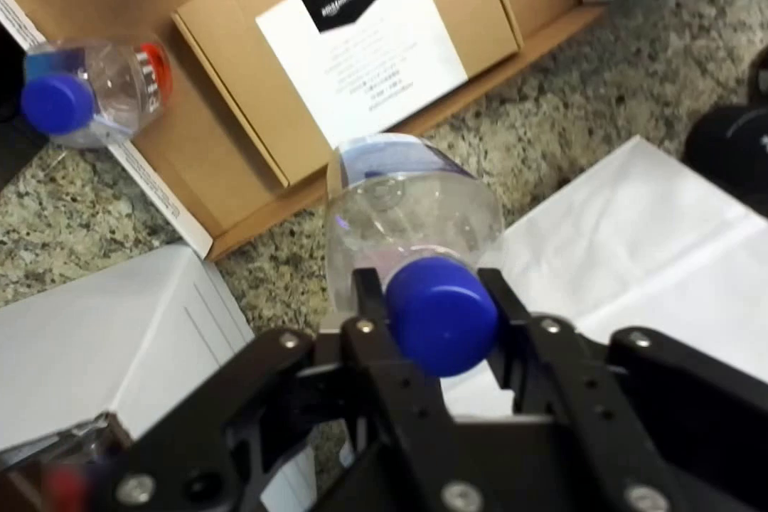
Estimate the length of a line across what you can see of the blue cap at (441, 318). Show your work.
Real span: about 3.4 cm
Edge pixels: (406, 264), (473, 366)
Apparent span = sqrt((473 - 406)^2 + (366 - 264)^2) = 122 px
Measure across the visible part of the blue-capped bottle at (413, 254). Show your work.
Real span: about 6.3 cm
Edge pixels: (326, 252), (501, 257)
Apparent span = sqrt((501 - 326)^2 + (257 - 252)^2) = 175 px
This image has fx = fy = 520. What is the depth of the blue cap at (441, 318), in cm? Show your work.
Depth = focal length * real span / apparent span = 520 * 3.4 / 122 = 14.5 cm
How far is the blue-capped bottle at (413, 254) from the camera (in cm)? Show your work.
Depth = focal length * real span / apparent span = 520 * 6.3 / 175 = 18.7 cm
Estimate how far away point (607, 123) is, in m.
0.505
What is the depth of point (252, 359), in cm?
11.2
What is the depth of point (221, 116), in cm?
45.4
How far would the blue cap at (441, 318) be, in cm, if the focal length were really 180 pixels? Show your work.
Depth = focal length * real span / apparent span = 180 * 3.4 / 122 = 5.0 cm
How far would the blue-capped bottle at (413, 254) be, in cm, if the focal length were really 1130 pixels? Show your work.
Depth = focal length * real span / apparent span = 1130 * 6.3 / 175 = 40.7 cm
